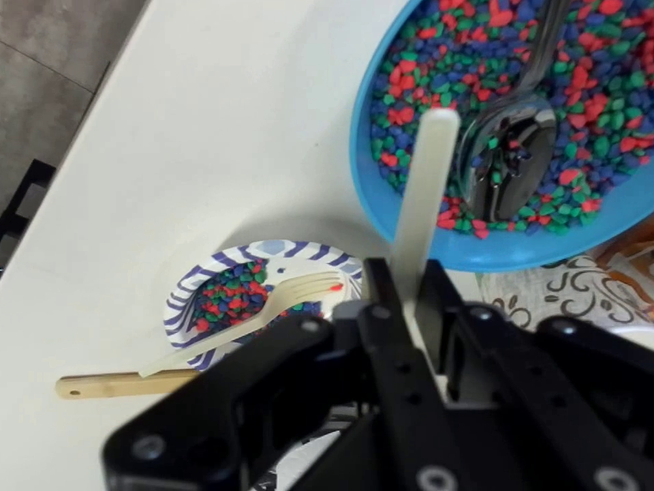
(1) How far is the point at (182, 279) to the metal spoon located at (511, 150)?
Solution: around 19.5 centimetres
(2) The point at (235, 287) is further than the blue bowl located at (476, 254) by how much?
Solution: around 6.0 centimetres
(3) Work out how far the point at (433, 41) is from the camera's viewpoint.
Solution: around 21.6 centimetres
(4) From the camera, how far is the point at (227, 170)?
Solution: around 28.7 centimetres
